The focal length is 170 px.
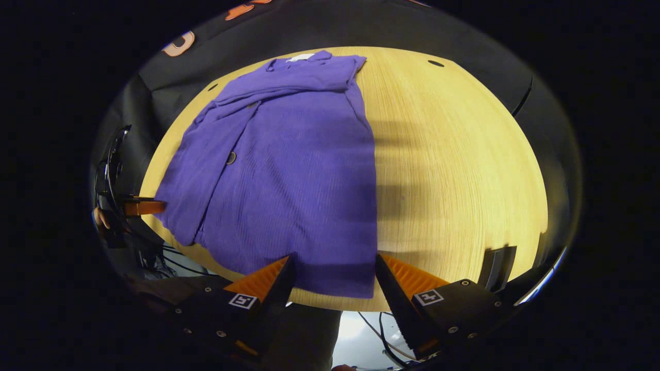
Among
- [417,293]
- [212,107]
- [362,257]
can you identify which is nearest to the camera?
[417,293]

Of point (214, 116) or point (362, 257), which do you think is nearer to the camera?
point (362, 257)

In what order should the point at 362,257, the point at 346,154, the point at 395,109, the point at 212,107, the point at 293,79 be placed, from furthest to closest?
the point at 212,107 > the point at 293,79 > the point at 395,109 > the point at 346,154 > the point at 362,257

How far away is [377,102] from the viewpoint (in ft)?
0.686

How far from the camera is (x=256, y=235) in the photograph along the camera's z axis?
0.493 feet

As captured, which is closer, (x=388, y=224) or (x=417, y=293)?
(x=417, y=293)

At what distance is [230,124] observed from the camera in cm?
21.7

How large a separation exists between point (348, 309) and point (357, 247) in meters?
0.079

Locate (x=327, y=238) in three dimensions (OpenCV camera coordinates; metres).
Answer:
(-0.004, 0.050, 0.144)

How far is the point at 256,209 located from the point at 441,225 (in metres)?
0.194

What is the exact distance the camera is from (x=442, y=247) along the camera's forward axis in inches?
5.09

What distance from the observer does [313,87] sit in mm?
218

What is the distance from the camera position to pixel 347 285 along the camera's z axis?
12.8cm

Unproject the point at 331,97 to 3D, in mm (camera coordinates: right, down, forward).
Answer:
(1, -158, 213)

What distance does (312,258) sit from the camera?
0.139 meters

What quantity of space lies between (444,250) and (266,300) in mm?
164

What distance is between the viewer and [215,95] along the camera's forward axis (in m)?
0.362

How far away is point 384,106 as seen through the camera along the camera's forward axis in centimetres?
20.5

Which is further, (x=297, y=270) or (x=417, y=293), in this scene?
(x=297, y=270)

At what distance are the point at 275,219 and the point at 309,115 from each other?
6.21 inches

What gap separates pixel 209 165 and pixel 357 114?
0.733ft

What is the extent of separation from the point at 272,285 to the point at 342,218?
9.0 cm

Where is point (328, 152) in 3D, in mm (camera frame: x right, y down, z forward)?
(-3, -46, 176)
